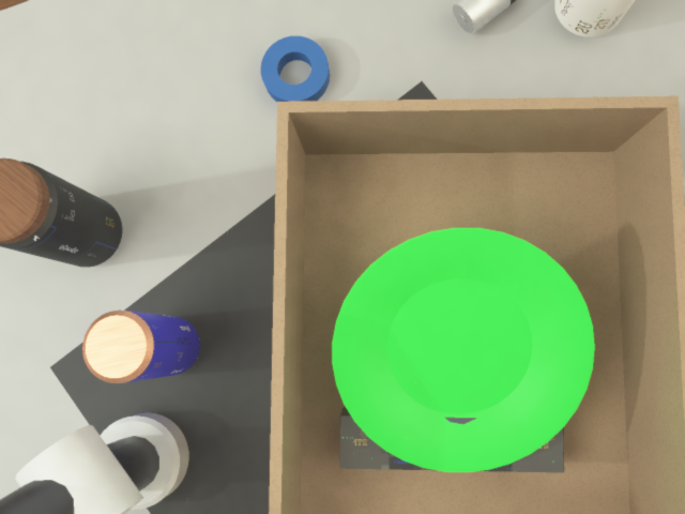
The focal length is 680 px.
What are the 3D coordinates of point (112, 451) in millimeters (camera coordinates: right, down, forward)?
(-172, 146, 508)

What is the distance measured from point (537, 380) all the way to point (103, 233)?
388 mm

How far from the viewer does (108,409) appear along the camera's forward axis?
2.027ft

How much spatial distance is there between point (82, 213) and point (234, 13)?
254 millimetres

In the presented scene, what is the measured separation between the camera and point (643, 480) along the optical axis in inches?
21.50

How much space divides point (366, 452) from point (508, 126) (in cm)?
29.0

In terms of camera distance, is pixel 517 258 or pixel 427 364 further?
pixel 427 364

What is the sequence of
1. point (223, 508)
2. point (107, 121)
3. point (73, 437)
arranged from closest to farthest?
1. point (73, 437)
2. point (223, 508)
3. point (107, 121)

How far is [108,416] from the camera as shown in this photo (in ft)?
2.02

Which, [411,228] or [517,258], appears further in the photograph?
[411,228]

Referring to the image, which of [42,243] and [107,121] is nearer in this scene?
[42,243]

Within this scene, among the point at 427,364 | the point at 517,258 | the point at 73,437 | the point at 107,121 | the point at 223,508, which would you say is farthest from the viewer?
the point at 107,121

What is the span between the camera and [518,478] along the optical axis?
586 millimetres

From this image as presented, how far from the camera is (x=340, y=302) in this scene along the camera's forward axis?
0.61m

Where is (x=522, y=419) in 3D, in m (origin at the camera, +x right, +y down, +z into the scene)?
(0.145, 0.131, 0.545)

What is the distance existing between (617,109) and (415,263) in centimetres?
18.9

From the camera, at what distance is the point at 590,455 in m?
0.58

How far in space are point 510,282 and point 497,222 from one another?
4.18 inches

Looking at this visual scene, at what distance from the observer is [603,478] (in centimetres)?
58.2

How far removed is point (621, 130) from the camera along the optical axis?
0.56 m

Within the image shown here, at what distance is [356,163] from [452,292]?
0.554 ft

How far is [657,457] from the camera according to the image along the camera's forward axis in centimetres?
51.9

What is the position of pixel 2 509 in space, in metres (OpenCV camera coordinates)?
(-0.211, 0.157, 0.420)
